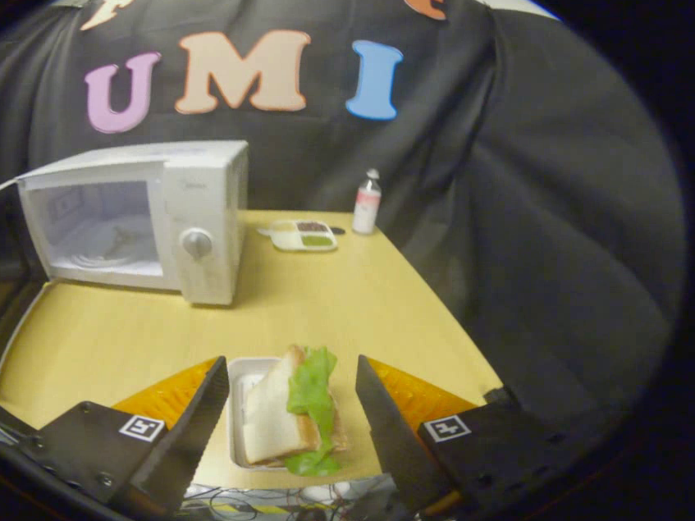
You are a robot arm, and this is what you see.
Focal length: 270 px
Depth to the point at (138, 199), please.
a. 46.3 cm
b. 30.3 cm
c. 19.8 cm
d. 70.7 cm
a. 46.3 cm
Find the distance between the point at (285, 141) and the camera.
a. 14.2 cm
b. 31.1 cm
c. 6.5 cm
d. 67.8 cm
d. 67.8 cm
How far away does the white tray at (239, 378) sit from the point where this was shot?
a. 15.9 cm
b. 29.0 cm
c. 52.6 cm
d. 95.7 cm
b. 29.0 cm
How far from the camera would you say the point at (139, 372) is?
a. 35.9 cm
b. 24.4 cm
b. 24.4 cm
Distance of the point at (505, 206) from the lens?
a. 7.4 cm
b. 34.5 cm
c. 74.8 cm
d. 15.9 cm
c. 74.8 cm
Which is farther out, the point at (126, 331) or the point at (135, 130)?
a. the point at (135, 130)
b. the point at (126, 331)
a. the point at (135, 130)
